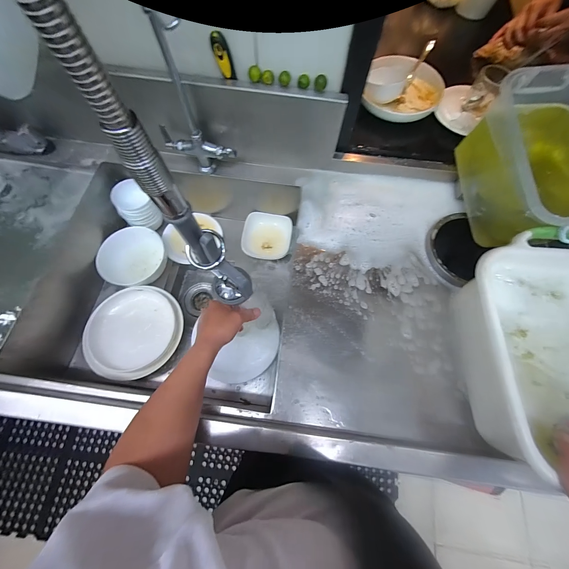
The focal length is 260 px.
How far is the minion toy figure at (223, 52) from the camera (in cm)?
52.2
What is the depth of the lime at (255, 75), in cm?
54.7
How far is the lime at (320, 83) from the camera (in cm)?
54.8
